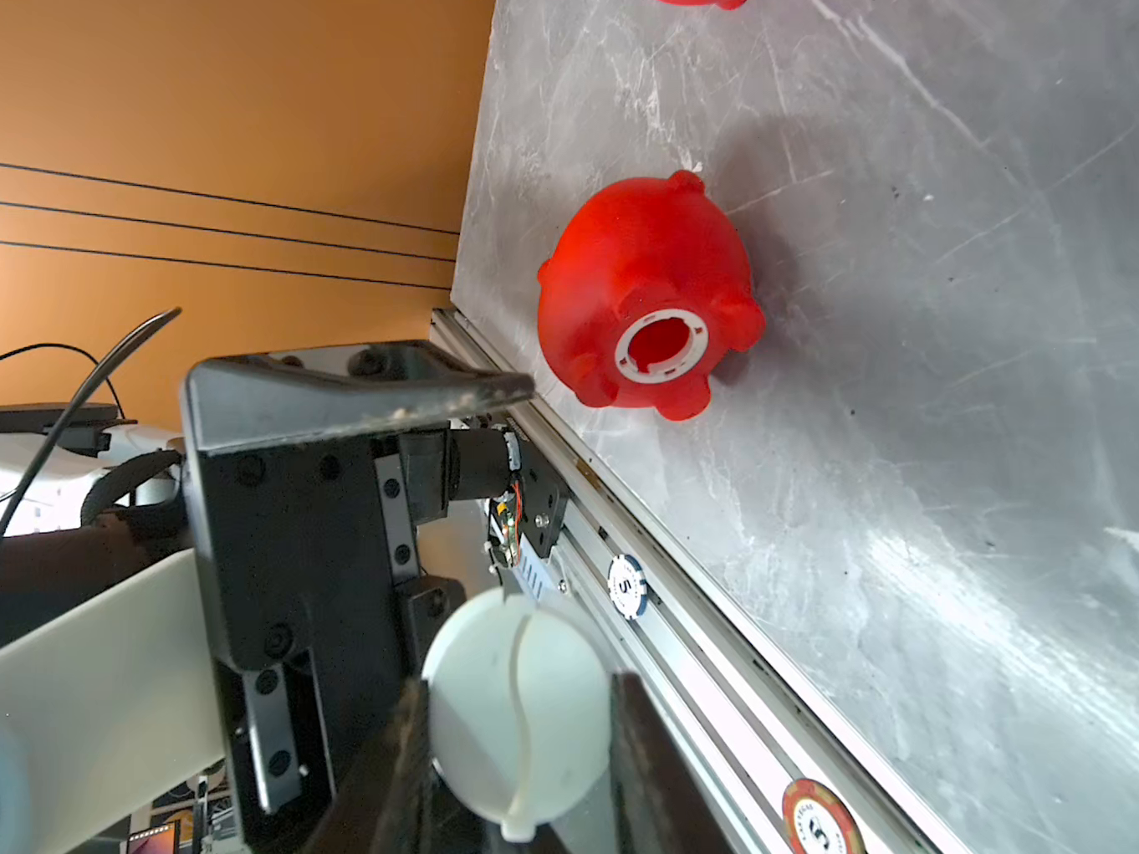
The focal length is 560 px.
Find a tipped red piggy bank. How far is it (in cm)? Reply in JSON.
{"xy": [648, 296], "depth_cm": 24.7}
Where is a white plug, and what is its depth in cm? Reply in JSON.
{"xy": [513, 714], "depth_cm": 9.4}
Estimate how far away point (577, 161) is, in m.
0.461
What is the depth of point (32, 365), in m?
0.633
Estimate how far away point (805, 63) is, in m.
0.273
